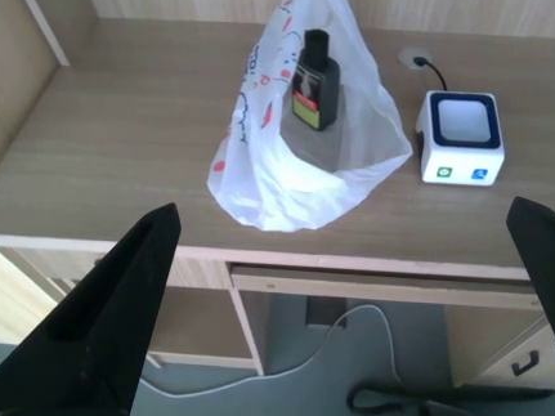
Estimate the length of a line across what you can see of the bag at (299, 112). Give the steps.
Actual span ≈ 23.2 cm
Endpoints: (217, 150), (379, 76)
Span in the image = √((379 - 217)² + (150 - 76)²) = 178 px
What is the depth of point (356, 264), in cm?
48.6
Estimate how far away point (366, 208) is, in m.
0.52
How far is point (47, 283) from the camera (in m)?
0.72
